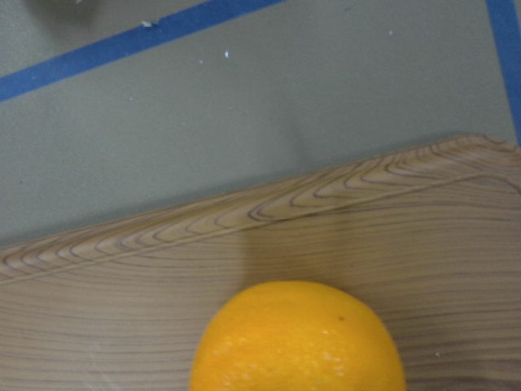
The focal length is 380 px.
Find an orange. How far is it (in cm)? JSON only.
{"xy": [285, 336], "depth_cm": 11.9}
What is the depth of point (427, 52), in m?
0.155
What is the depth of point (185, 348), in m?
0.166
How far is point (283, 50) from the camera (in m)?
0.161
